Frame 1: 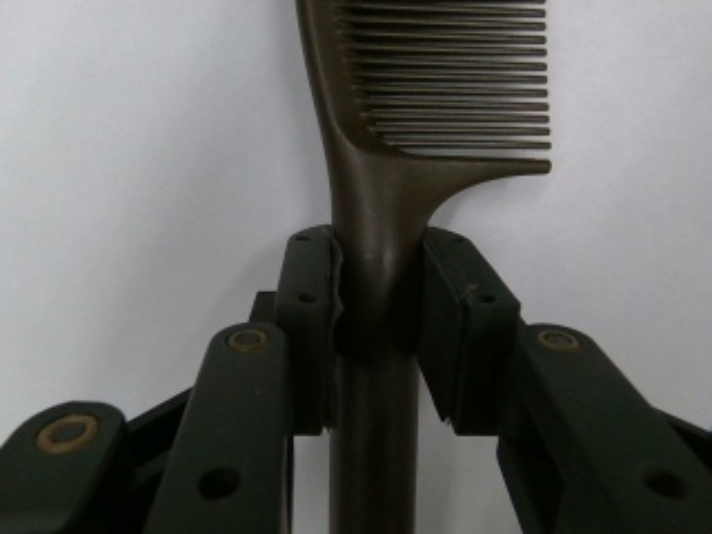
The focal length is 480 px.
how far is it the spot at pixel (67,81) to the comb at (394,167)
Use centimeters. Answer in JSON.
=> {"result_cm": 7.9}
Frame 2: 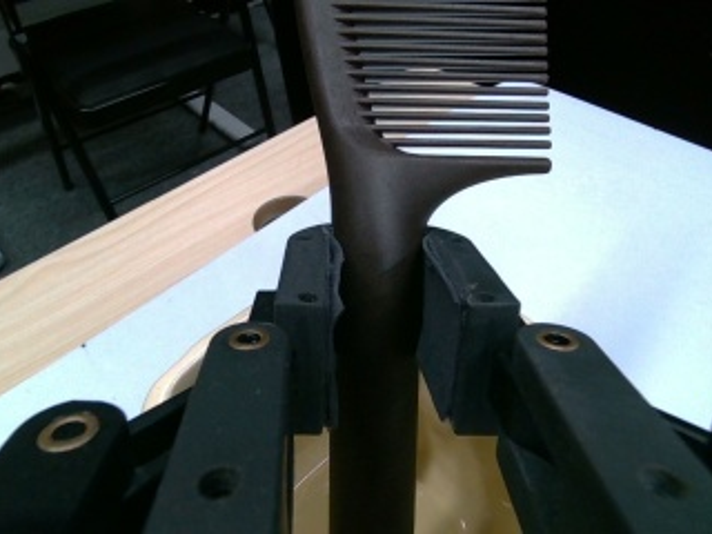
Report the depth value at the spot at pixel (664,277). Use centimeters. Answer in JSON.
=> {"result_cm": 27.7}
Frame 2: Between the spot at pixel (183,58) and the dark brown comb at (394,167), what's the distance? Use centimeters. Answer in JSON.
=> {"result_cm": 100.2}
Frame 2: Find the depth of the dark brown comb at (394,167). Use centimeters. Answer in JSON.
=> {"result_cm": 9.8}
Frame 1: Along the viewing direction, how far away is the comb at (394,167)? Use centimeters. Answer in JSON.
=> {"result_cm": 8.6}
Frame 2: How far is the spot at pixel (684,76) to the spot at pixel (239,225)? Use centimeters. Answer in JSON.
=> {"result_cm": 90.0}
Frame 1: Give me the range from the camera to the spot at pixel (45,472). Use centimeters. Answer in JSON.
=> {"result_cm": 5.1}
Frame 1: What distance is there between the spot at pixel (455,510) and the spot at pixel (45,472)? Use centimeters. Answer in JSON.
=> {"result_cm": 9.9}
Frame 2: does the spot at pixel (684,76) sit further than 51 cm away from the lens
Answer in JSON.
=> {"result": true}
